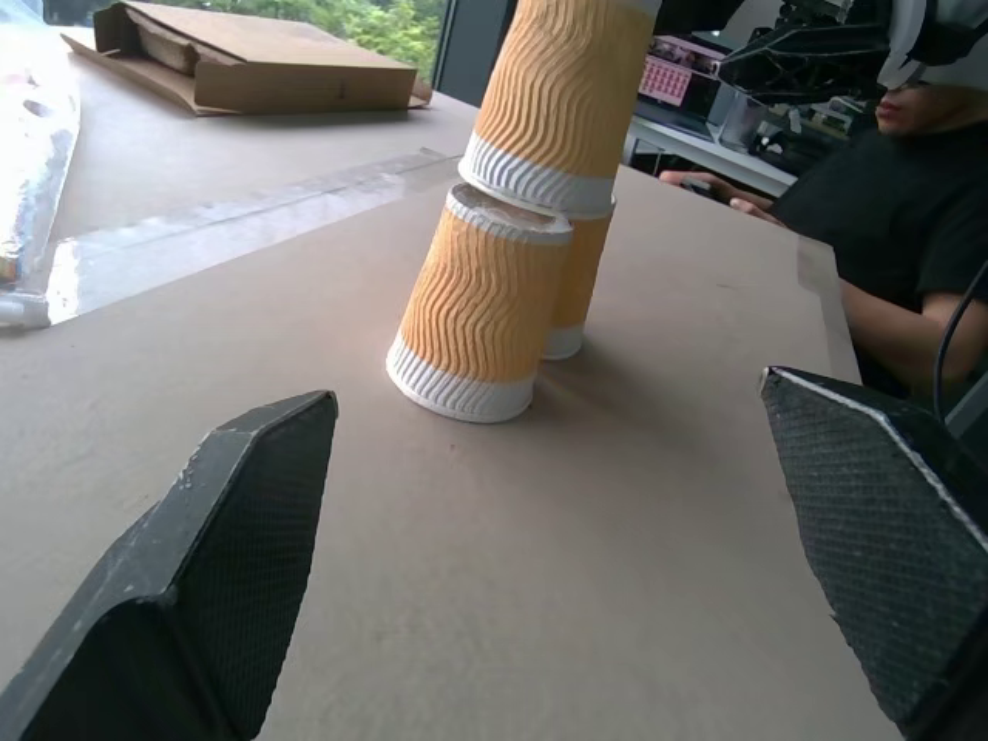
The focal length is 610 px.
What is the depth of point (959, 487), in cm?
6.3
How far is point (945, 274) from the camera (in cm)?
86.4
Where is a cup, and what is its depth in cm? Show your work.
Pixel: (465, 355)
Edge pixels: (446, 416), (519, 209)
Apparent size = sqrt((519 - 446)^2 + (416 - 209)^2) = 219 px
True size: about 9.4 cm
Depth = focal length * true size / apparent size = 610 * 9.4 / 219 = 26.2 cm
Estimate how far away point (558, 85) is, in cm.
23.7
